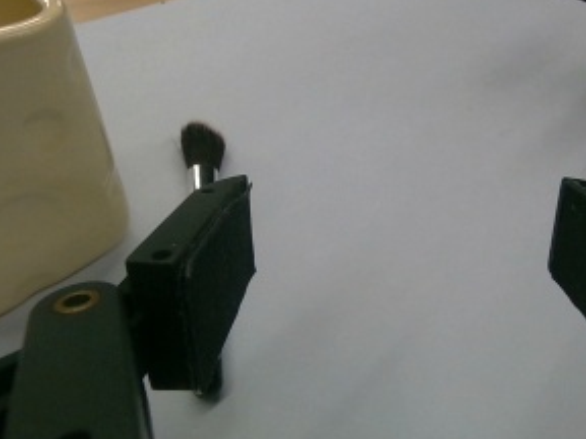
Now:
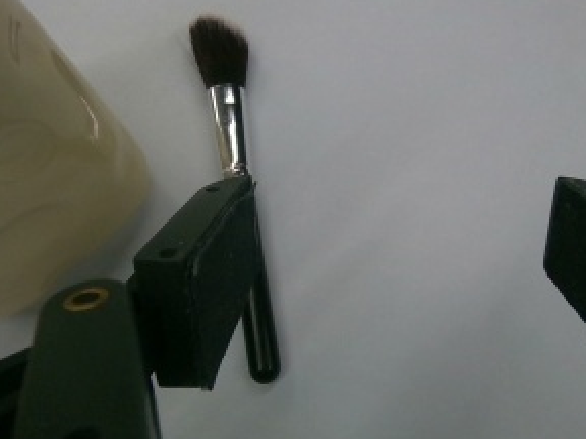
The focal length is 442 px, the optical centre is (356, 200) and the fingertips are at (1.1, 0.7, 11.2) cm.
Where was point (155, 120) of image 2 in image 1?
[140, 192]
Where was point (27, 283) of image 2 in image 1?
[1, 283]
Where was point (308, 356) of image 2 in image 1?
[263, 378]
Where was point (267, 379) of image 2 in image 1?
[213, 400]
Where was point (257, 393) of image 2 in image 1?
[196, 413]
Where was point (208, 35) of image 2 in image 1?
[195, 132]
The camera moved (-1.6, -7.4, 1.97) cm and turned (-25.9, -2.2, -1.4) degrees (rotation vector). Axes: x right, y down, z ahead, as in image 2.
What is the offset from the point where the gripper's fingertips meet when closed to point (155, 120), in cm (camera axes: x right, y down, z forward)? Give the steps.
Same point in image 1: (140, 192)
Lens distortion: small
Corrected for the turn = (140, 192) rotated by (25.9, 2.2, 1.4) degrees = (139, -28)
Parallax in y = -28 - 120 = -148 px
Pixels from centre = -28 - 200 = -228 px
Depth = (focal length * move down - pixels from centre * move ahead) / parallax = (442 * (-7.4) - (-228) * 1.97) / (-148) = (-3270.8 - (-449.16)) / (-148) = -2821.64 / (-148) = 19.1 cm
Right of the camera = (x - centre x) * depth / focal length = (155 - 356) * 19.1 / 442 = -8.7 cm
Down from the camera = (y - centre y) * depth / focal length = (120 - 200) * 19.1 / 442 = -3.5 cm
Offset = (right, down, depth) - fingertips = (-8.7, -3.5, 19.1) - (1.1, 0.7, 11.2) = (-9.8, -4.2, 7.9) cm
Would the fingertips close on that exact spot? no
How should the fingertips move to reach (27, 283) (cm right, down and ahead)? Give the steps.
Same point in image 1: (1, 283)
Lens distortion: small
Corrected for the turn = (1, 283) rotated by (25.9, 2.2, 1.4) degrees = (21, 71)
Parallax in y = 71 - 283 = -212 px
Pixels from centre = 71 - 200 = -129 px
Depth = (focal length * move down - pixels from centre * move ahead) / parallax = (442 * (-7.4) - (-129) * 1.97) / (-212) = (-3270.8 - (-254.13)) / (-212) = -3016.67 / (-212) = 14.2 cm
Right of the camera = (x - centre x) * depth / focal length = (27 - 356) * 14.2 / 442 = -10.6 cm
Down from the camera = (y - centre y) * depth / focal length = (283 - 200) * 14.2 / 442 = 2.7 cm
Offset = (right, down, depth) - fingertips = (-10.6, 2.7, 14.2) - (1.1, 0.7, 11.2) = (-11.7, 2.0, 3.0) cm
Would the fingertips close on that exact spot? no
